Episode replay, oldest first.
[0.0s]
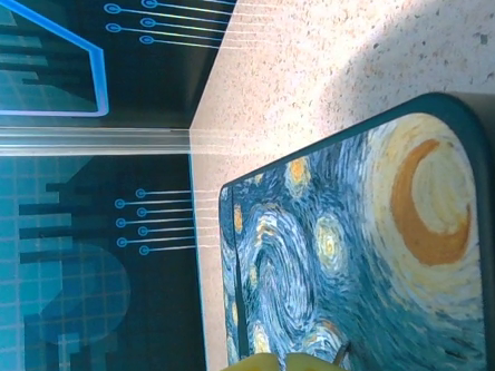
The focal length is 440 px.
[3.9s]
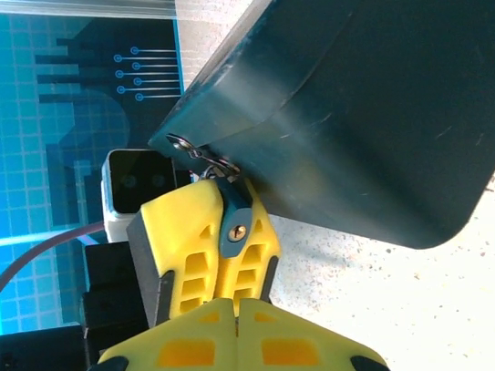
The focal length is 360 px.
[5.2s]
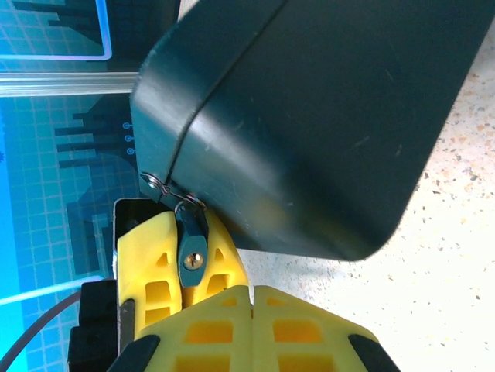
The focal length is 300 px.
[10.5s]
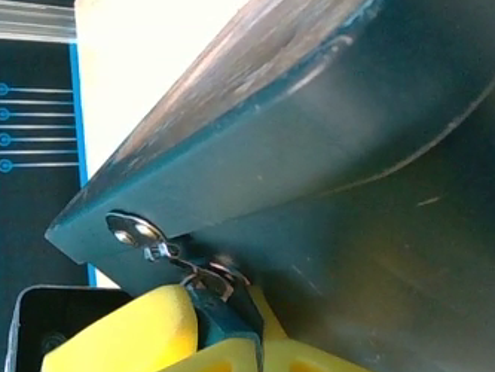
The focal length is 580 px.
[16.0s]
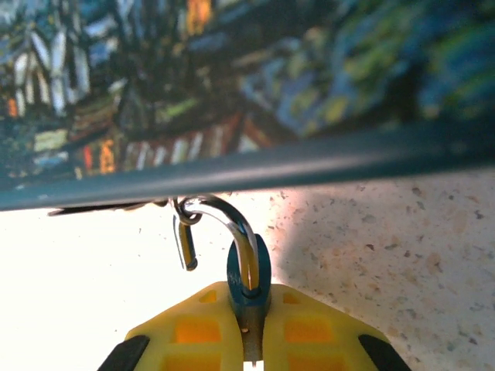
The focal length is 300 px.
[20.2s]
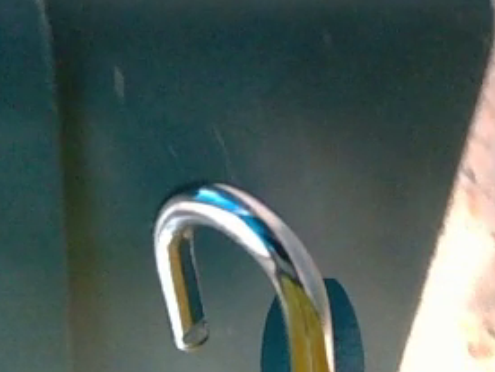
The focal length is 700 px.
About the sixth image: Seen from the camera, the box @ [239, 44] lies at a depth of seventy-eight millimetres.
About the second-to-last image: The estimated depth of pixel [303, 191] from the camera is one hundred millimetres.
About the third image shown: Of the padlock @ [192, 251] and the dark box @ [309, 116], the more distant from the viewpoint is the padlock.
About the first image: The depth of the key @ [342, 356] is one hundred two millimetres.
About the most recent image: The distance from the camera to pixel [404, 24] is eighty-six millimetres.
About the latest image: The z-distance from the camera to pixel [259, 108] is eighty-three millimetres.
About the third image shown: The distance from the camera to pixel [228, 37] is seventy-one millimetres.
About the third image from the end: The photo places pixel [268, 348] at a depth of eighty-seven millimetres.
